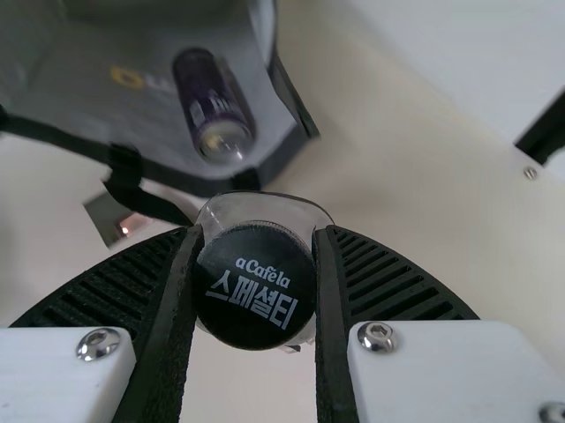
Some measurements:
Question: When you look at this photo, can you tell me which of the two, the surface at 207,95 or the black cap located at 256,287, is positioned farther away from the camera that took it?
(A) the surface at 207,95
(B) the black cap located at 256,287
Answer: A

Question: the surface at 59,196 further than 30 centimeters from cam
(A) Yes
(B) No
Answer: A

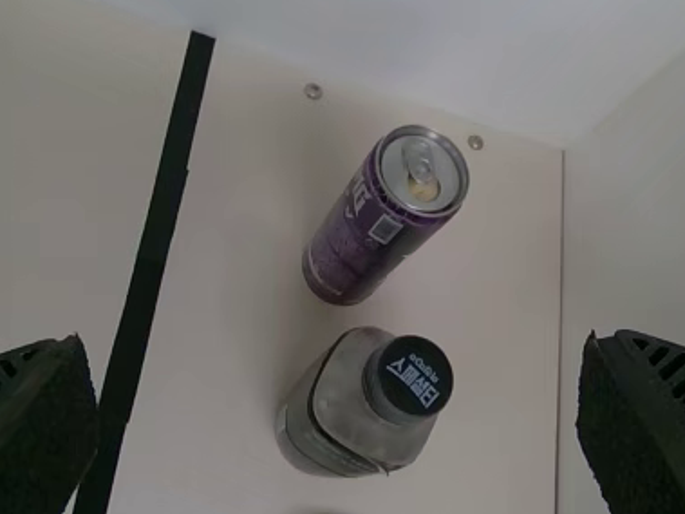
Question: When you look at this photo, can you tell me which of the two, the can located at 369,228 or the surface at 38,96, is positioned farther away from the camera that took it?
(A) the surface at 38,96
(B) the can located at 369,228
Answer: A

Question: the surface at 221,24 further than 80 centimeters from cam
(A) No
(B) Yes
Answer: A

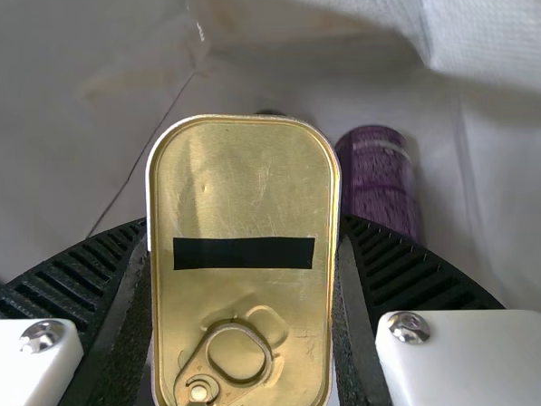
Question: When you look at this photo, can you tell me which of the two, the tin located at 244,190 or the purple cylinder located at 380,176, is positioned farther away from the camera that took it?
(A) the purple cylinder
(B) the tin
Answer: A

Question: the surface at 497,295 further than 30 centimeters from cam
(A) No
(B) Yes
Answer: A

